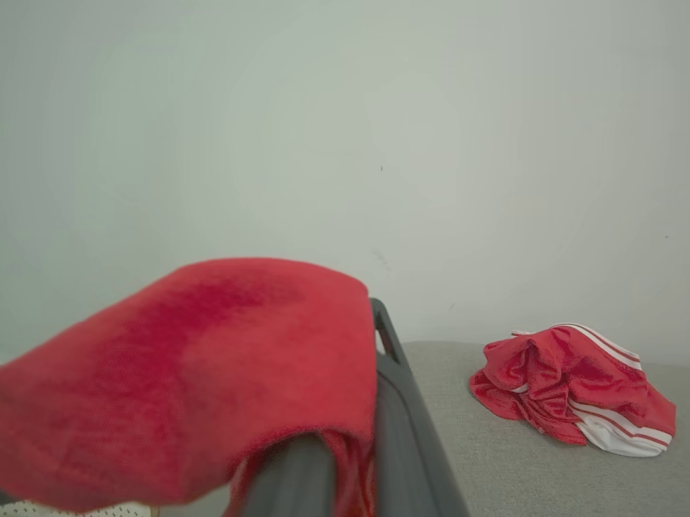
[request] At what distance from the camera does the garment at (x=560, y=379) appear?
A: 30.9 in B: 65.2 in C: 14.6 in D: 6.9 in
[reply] C: 14.6 in
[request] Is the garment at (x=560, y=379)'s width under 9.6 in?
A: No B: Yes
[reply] B: Yes
